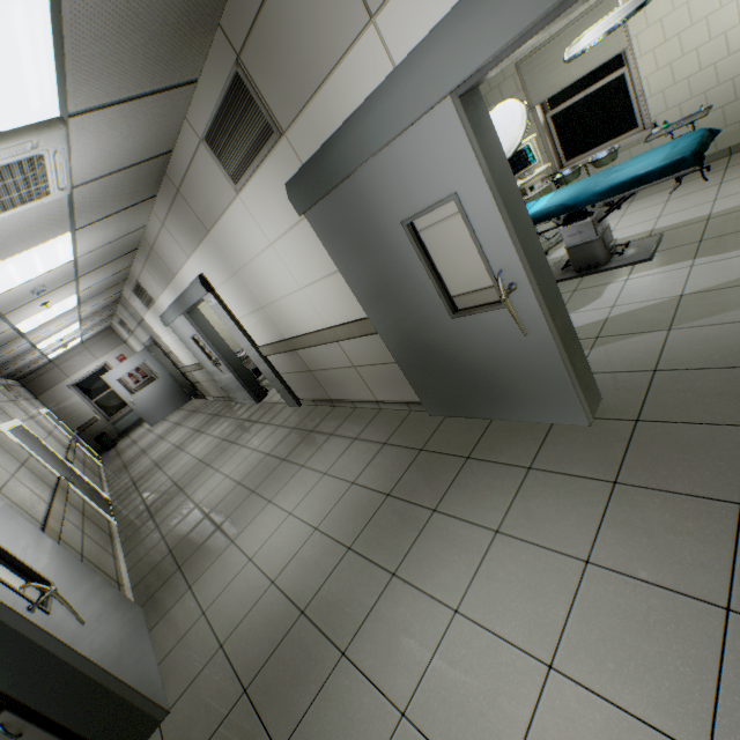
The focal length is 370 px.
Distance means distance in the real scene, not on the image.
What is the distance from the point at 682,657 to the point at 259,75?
367 centimetres

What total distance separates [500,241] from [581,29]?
5189 mm

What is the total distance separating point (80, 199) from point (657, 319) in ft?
16.5

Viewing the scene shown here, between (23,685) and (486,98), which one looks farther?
(486,98)

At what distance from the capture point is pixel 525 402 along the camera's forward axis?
2.69 m

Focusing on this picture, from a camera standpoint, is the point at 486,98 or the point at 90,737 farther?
the point at 486,98

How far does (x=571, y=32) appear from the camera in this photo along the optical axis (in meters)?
4.96

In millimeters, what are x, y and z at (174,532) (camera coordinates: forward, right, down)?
(4582, -2427, 2012)

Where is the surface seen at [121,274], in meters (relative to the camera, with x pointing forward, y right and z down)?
(6.88, -4.61, -1.77)

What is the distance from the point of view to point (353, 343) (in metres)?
3.79

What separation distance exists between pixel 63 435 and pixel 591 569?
1194 cm

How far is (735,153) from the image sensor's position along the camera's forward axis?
475 cm

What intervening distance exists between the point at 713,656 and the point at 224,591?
3.15 m

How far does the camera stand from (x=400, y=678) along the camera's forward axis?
183 cm

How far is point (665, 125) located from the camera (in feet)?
15.2

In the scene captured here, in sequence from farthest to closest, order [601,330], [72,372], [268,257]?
[72,372] > [268,257] > [601,330]

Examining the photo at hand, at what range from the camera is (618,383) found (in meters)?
2.64

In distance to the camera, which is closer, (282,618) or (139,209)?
(282,618)

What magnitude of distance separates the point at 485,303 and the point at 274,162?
1.92 metres

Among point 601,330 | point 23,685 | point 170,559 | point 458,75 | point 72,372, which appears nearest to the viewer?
point 458,75

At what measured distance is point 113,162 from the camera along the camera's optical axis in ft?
10.1

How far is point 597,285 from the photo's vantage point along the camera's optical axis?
393 cm

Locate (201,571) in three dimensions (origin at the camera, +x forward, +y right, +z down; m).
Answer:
(3.54, -1.61, 1.93)
